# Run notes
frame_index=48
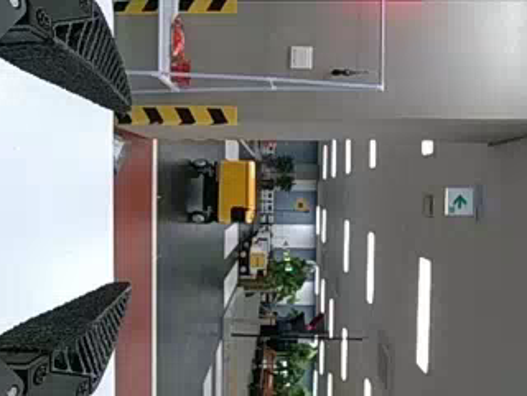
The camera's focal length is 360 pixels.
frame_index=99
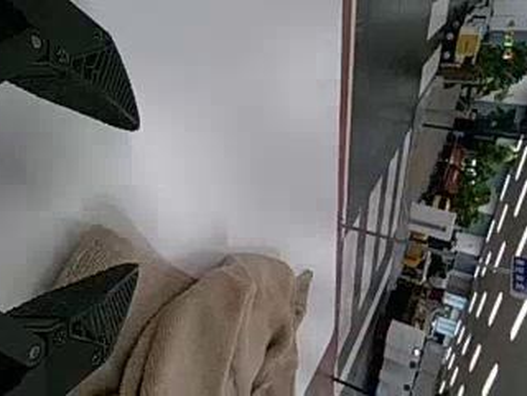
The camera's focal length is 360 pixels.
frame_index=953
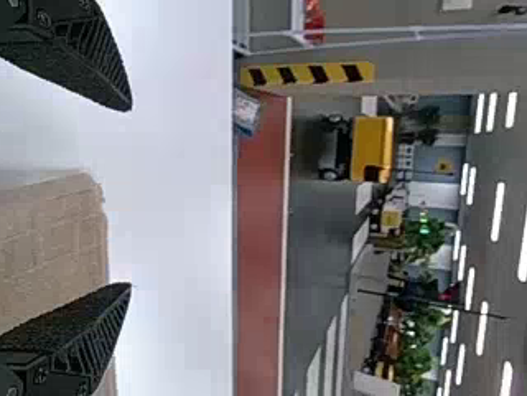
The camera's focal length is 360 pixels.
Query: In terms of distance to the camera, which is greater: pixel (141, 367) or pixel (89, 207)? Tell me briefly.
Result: pixel (141, 367)
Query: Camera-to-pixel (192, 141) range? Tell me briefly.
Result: It's 1.5 feet away.
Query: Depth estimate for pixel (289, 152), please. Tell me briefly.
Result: Maybe 10.3 feet.
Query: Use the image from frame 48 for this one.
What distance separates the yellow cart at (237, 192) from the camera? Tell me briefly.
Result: That's 13.4 feet.
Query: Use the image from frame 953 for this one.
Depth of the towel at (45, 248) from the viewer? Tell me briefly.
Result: It's about 0.9 feet away.
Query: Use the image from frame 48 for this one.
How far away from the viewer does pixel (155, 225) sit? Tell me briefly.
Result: Maybe 10.2 feet.
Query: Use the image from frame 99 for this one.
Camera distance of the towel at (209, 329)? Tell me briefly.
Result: 1.1 feet or so.
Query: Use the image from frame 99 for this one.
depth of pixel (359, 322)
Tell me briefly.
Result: Its depth is about 19.2 feet.
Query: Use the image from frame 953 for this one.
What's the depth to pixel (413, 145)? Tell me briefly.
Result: About 45.4 feet.
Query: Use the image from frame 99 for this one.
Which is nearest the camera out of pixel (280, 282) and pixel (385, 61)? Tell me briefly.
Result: The closer one is pixel (280, 282).
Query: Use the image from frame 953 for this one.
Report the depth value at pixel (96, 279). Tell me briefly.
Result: Estimated at 1.1 feet.
